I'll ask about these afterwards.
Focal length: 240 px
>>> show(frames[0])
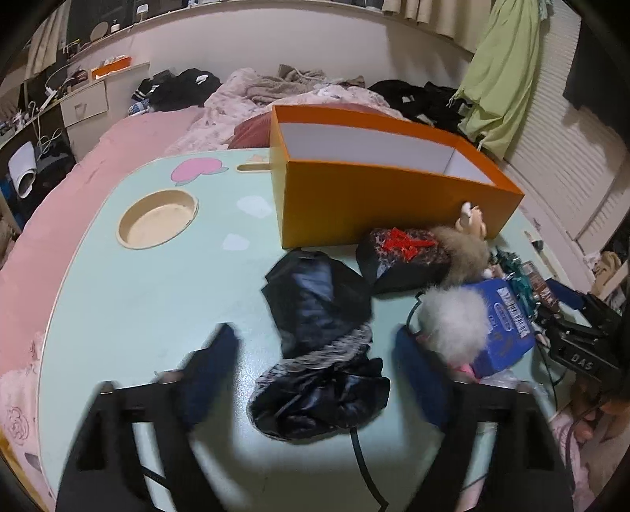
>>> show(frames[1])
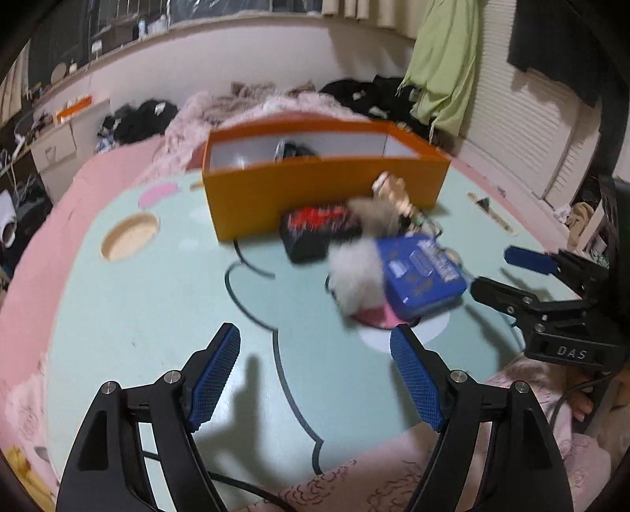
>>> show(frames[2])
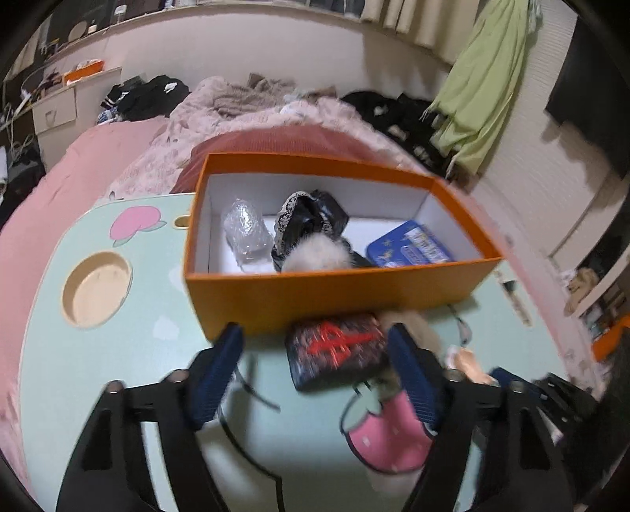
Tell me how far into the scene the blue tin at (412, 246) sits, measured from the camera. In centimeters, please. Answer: Approx. 21.6 cm
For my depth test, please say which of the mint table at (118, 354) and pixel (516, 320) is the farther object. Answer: Pixel (516, 320)
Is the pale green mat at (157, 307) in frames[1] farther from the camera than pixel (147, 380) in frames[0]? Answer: Yes
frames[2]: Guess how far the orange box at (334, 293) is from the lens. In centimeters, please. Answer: Approx. 12.7 cm
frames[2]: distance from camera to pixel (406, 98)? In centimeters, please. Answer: Approx. 94.7 cm
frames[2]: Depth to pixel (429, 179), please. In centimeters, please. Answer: Approx. 23.8 cm
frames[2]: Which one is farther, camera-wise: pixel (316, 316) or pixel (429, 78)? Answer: Pixel (429, 78)
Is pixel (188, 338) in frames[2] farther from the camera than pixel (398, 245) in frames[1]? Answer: No
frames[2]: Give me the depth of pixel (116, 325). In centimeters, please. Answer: Approx. 12.8 cm
